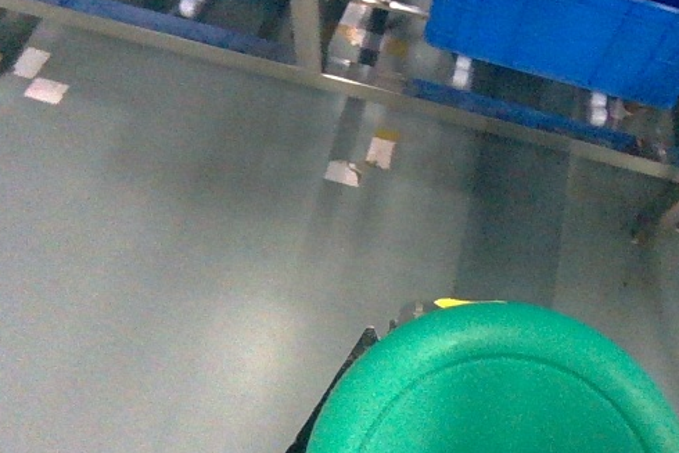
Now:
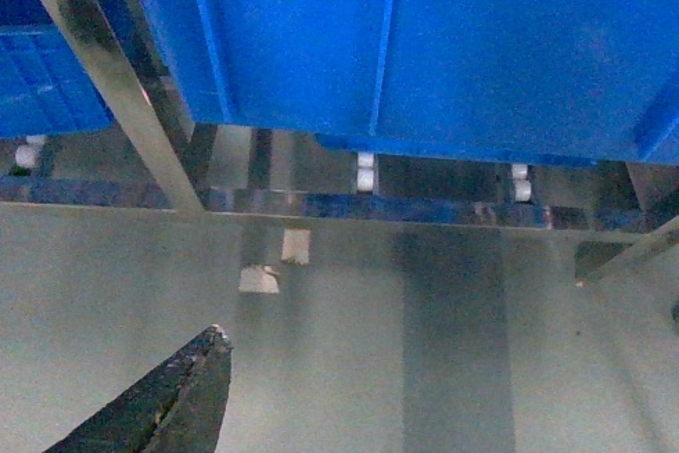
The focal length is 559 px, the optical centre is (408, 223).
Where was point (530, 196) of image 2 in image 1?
[604, 122]
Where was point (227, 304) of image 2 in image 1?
[312, 186]
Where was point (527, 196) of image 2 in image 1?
[602, 122]
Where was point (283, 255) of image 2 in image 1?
[367, 157]
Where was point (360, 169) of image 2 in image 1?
[457, 70]
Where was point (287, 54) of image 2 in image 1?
out of view
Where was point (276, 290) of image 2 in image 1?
[355, 184]
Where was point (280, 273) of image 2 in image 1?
[362, 171]
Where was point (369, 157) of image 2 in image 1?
[466, 62]
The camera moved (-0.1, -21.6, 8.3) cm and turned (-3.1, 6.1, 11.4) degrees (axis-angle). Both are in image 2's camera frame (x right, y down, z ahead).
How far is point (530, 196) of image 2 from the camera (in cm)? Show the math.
In image 1: (604, 122)
Lens distortion: small
With the camera's turn undone = (604, 122) rotated by (3.1, -6.1, -11.4) degrees = (516, 63)
Shift in y = 63 − 196 = -133 px
Pixels from centre = 63 − 223 = -160 px
Depth = (focal length × move down − pixels from centre × move ahead) / shift = (559 × (-21.6) − (-160) × 8.3) / (-133) = (-12074.4 − (-1328)) / (-133) = -10746.4 / (-133) = 80.8 cm
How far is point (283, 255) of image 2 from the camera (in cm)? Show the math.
In image 1: (367, 157)
Lens distortion: small
With the camera's turn undone = (367, 157) rotated by (3.1, -6.1, -11.4) degrees = (291, 141)
Shift in y = 141 − 255 = -114 px
Pixels from centre = 141 − 223 = -82 px
Depth = (focal length × move down − pixels from centre × move ahead) / shift = (559 × (-21.6) − (-82) × 8.3) / (-114) = (-12074.4 − (-680.6)) / (-114) = -11393.8 / (-114) = 99.9 cm
